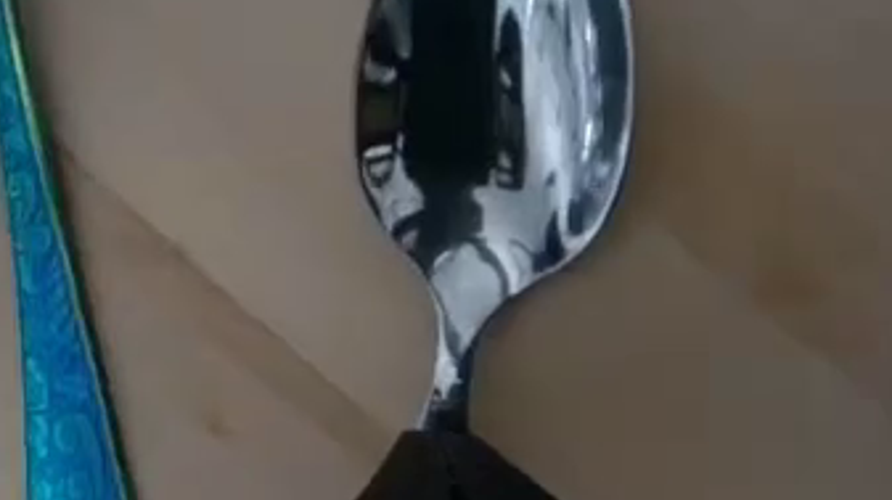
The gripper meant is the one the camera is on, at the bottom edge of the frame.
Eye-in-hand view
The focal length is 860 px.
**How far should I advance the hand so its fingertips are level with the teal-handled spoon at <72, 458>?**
2.8 centimeters

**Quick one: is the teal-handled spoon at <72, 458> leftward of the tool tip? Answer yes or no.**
Yes

